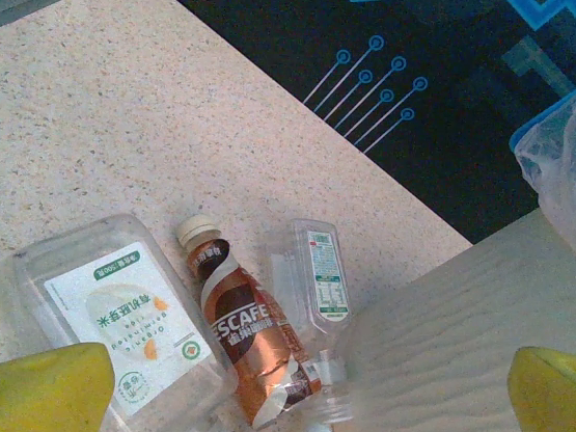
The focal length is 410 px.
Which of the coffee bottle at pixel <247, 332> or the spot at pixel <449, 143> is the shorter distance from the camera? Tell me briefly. The coffee bottle at pixel <247, 332> is closer.
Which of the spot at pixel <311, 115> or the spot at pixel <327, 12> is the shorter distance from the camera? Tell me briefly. The spot at pixel <327, 12> is closer.
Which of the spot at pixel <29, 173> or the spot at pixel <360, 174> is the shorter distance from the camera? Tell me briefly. The spot at pixel <29, 173> is closer.
